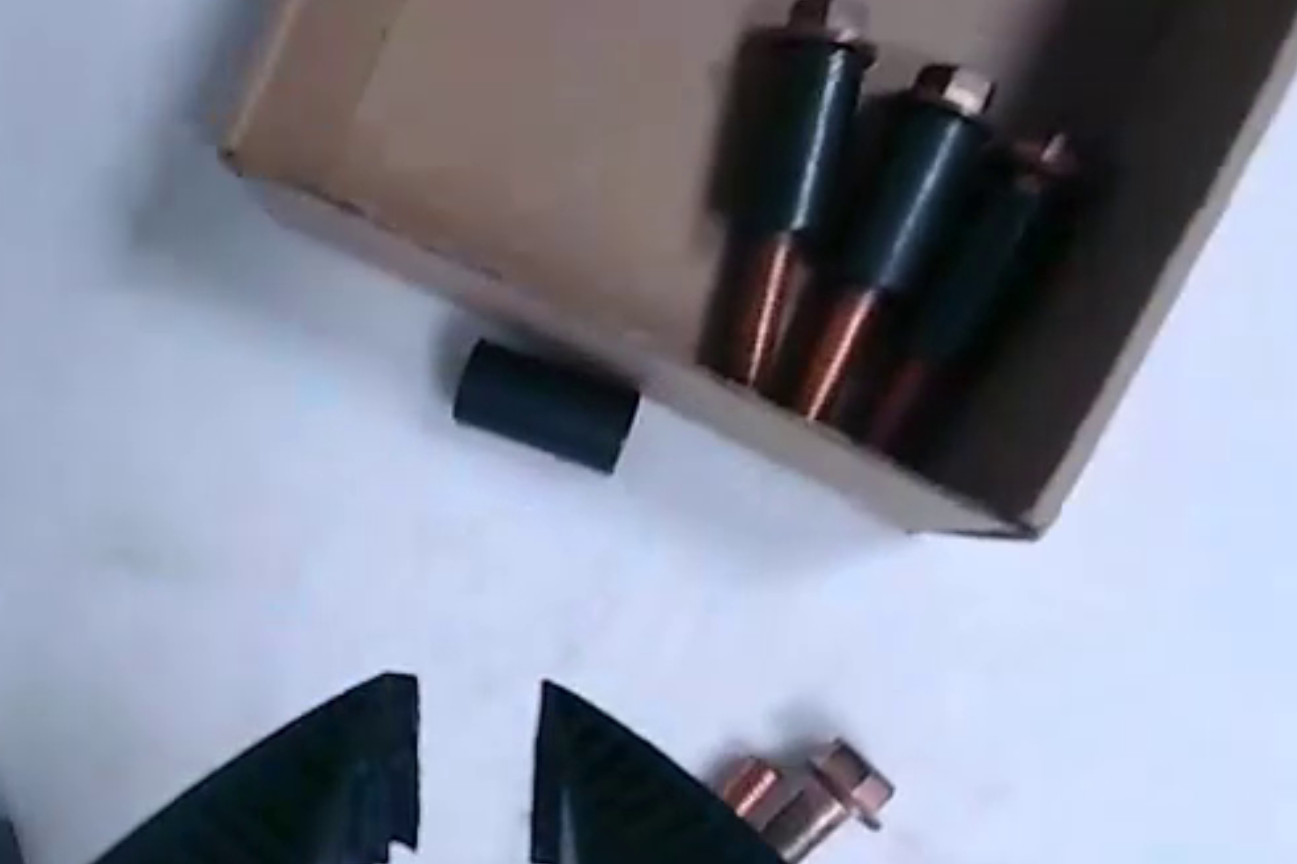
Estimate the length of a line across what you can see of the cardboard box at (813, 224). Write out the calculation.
Real size ≈ 14.4 cm
Edge pixels: (310, 224), (1211, 224)
Size in pixels = 1211 − 310 = 901 px
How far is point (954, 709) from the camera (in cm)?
23.8
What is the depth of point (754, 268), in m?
0.227
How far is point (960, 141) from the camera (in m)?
0.213
